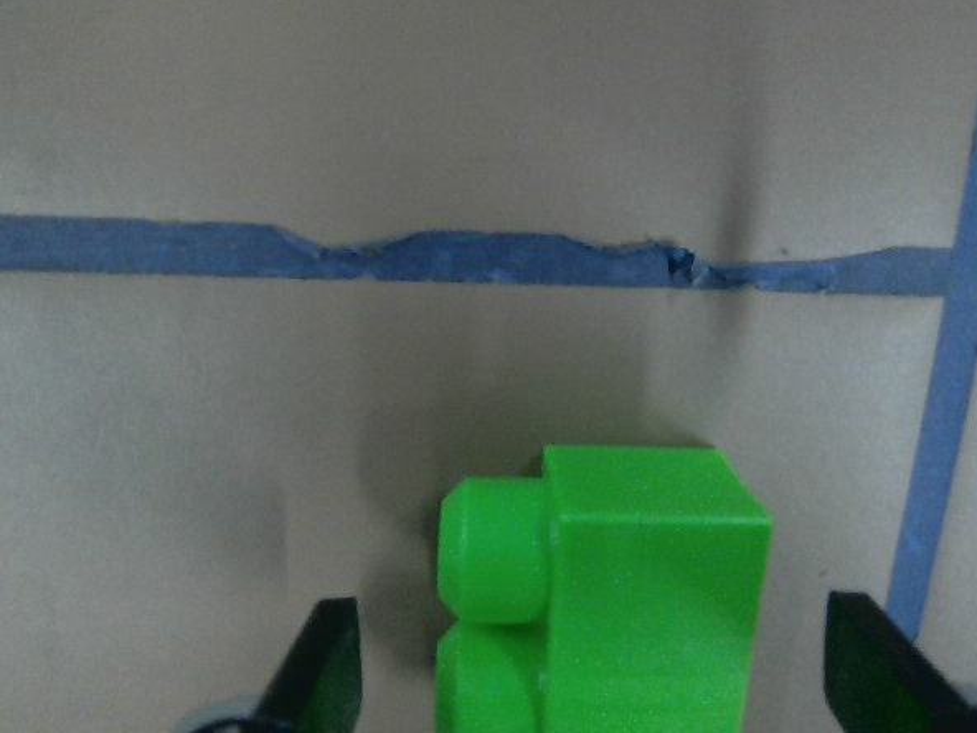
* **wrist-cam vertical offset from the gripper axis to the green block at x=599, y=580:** 19 mm up
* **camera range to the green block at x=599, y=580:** 130 mm
